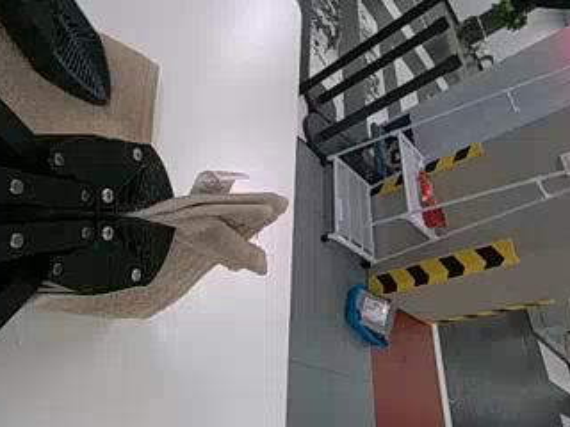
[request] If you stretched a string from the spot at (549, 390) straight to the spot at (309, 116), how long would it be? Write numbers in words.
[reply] Five hundred eleven centimetres.
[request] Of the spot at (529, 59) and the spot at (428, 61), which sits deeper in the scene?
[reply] The spot at (428, 61).
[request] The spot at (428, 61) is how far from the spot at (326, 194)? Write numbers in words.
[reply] Five hundred twenty-one centimetres.
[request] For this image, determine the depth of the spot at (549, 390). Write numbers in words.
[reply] Four hundred eighty-four centimetres.
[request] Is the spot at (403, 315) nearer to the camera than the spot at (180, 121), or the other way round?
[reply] The spot at (180, 121).
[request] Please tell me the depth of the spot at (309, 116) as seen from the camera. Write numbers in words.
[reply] Two hundred twenty-three centimetres.
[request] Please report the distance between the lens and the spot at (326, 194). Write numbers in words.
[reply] Two hundred twenty-two centimetres.
